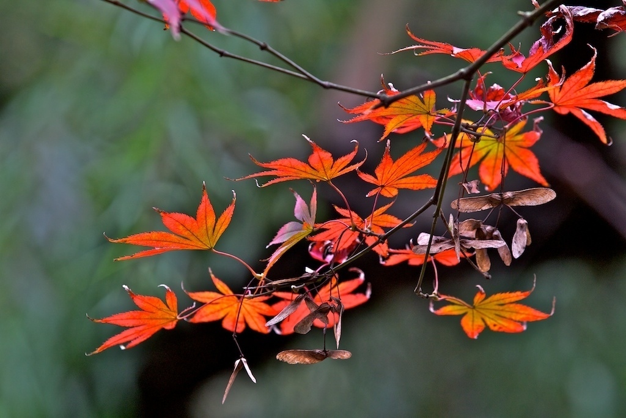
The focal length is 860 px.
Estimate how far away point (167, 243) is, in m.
0.310
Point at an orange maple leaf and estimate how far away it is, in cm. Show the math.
Pixel: (183, 230)
Endpoints: (115, 259), (234, 210)
Size in the image = √((234 - 115)² + (259 - 210)²) = 129 px
Actual size ≈ 4.7 cm
Depth = focal length × actual size / size in the image = 860 × 4.7 / 129 = 31.3 cm
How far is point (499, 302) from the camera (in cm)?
34.3
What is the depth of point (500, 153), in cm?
36.8
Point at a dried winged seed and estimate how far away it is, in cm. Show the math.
Pixel: (505, 200)
Endpoints: (450, 205), (555, 193)
Size in the image = √((555 - 450)² + (205 - 193)²) = 106 px
Actual size ≈ 3.8 cm
Depth = focal length × actual size / size in the image = 860 × 3.8 / 106 = 30.8 cm
